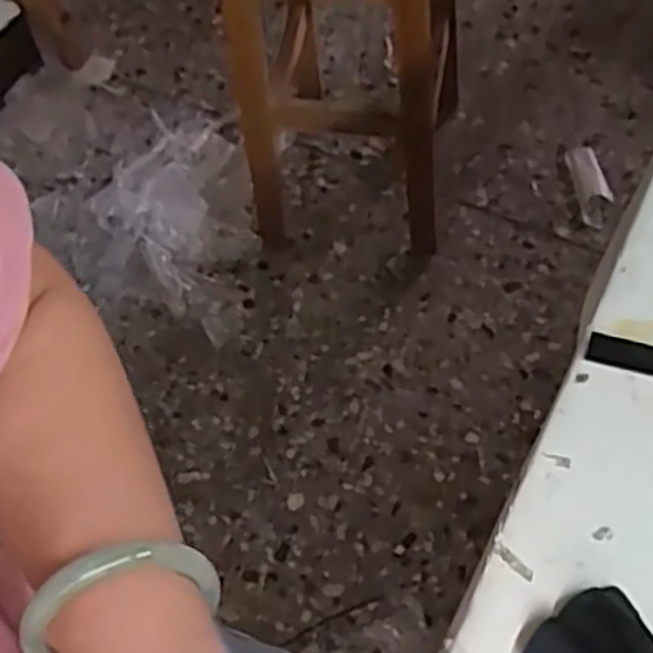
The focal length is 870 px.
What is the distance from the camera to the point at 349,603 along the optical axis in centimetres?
103.5

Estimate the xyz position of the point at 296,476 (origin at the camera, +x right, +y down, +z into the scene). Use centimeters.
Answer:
(-3.9, 19.8, 113.1)

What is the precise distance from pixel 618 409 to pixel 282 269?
972 millimetres

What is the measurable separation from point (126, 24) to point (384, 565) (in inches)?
44.17

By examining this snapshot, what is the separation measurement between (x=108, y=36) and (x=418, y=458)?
0.986 m

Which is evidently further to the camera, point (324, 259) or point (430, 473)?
point (324, 259)

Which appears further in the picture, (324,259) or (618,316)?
(324,259)

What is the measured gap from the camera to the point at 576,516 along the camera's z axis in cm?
34.6

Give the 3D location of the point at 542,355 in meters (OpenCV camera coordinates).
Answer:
(0.303, 0.042, 1.201)

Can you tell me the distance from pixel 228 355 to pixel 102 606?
38.34 inches

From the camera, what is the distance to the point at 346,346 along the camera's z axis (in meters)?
1.239

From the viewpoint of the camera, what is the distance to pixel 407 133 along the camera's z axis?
1.224m

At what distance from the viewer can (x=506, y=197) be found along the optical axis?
139.3 centimetres

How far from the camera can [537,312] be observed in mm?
1245

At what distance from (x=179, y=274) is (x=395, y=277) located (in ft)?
1.039

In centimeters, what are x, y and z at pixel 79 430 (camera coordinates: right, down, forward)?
(-9.3, 4.0, 33.1)

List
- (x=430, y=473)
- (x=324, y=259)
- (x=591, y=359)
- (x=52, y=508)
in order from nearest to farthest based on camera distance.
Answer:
1. (x=52, y=508)
2. (x=591, y=359)
3. (x=430, y=473)
4. (x=324, y=259)

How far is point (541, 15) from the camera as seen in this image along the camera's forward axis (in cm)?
154.0

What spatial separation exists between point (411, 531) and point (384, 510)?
4.5 centimetres

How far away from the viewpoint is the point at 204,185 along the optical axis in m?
1.354

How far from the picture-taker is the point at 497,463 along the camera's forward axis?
1121 mm

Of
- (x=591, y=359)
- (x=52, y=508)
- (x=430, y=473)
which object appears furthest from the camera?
(x=430, y=473)
